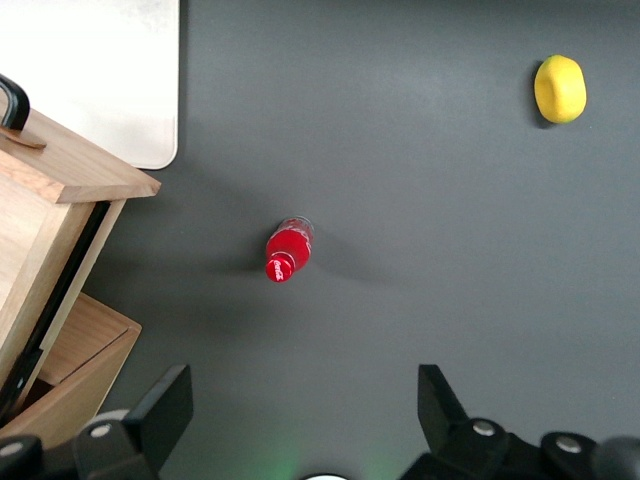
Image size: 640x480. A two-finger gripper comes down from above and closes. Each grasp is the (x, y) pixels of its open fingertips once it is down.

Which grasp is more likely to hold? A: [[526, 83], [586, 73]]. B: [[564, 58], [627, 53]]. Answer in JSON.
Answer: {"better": "A", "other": "finger_hits_object"}

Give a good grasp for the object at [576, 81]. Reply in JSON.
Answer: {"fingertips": [[528, 103], [586, 77]]}

